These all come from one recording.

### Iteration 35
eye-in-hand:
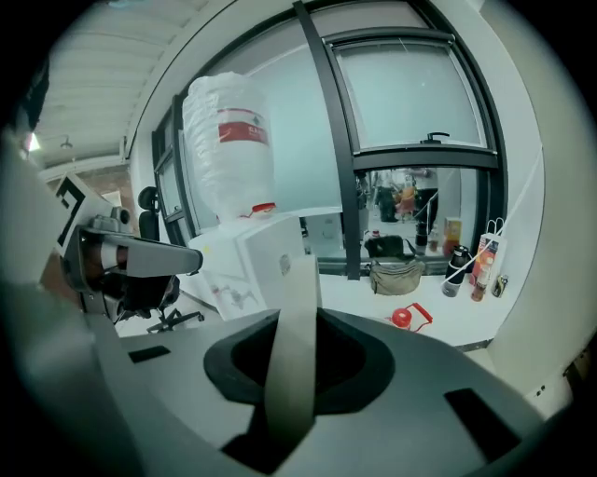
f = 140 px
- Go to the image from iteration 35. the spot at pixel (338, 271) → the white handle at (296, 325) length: 88 centimeters.

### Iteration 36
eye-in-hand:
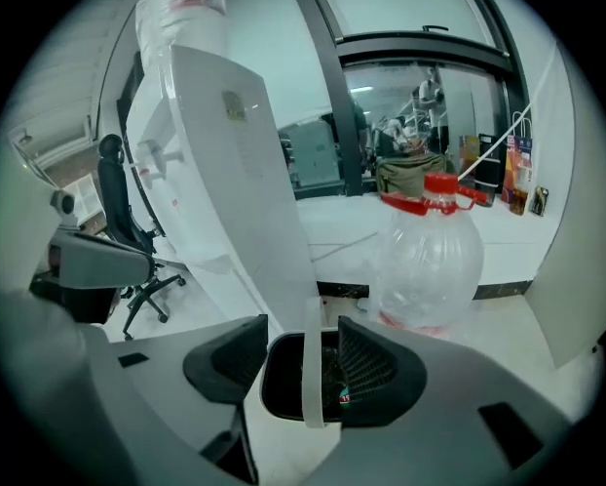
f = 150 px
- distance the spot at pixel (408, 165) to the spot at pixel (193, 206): 61 centimeters.
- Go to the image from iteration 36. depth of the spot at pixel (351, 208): 52 centimeters.
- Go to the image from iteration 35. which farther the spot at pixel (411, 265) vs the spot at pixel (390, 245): The spot at pixel (390, 245).
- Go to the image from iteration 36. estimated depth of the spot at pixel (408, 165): 39 centimeters.
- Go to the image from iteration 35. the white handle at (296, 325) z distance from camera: 8 centimeters.
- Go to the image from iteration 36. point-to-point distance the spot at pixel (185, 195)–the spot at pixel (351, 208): 50 centimeters.
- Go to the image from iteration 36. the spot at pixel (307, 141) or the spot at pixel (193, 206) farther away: The spot at pixel (307, 141).
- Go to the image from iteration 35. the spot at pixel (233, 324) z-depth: 7 centimeters.
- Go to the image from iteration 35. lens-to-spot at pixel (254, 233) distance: 31 centimeters.
